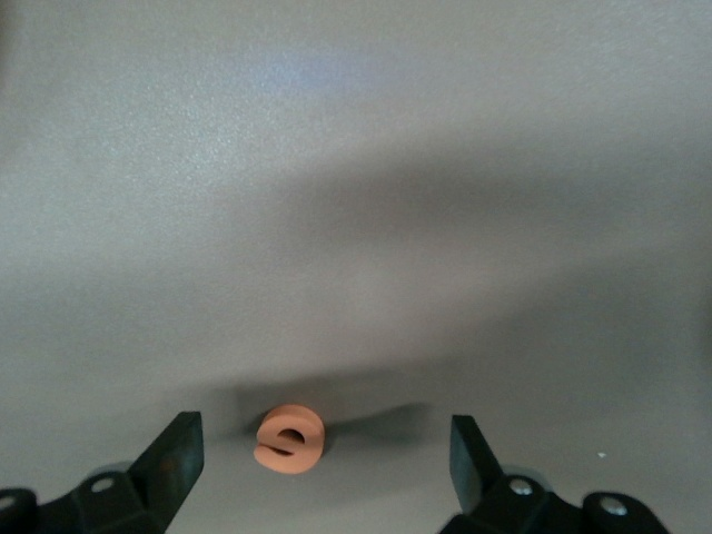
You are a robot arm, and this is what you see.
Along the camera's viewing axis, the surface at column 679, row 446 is 7 inches out.
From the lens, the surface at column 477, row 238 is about 6 inches away.
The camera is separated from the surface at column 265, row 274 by 6 inches.
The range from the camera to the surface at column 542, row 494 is 4 inches.
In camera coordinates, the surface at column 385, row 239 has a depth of 6 inches.
